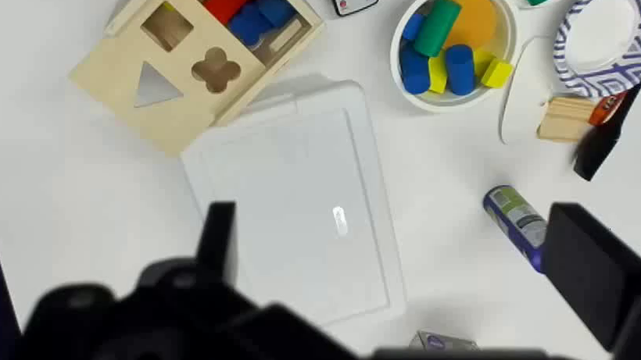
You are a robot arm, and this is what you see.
* **measured depth of the bin seen at x=309, y=212:** 65.4 centimetres
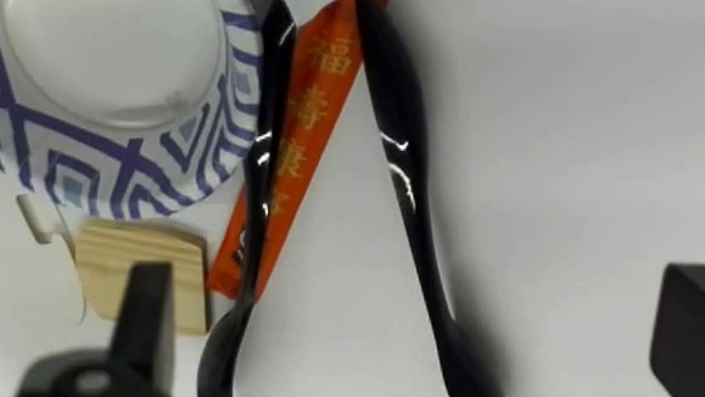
* **measured depth of the striped bowl seen at x=110, y=22:** 36.5 centimetres
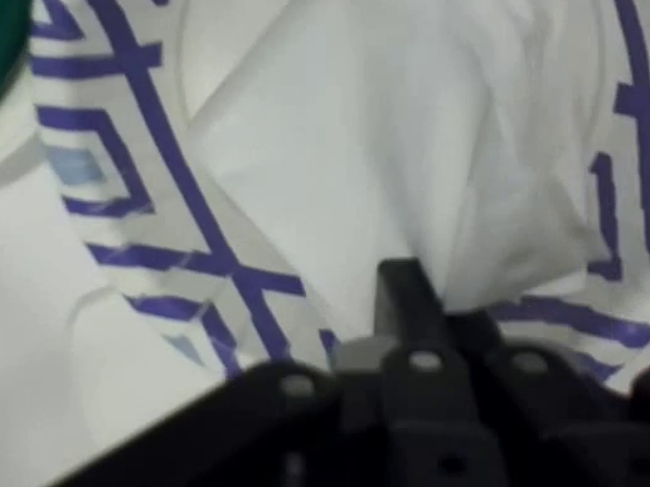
* **measured depth of the crumpled white paper towel seen at x=411, y=66:** 16.1 centimetres
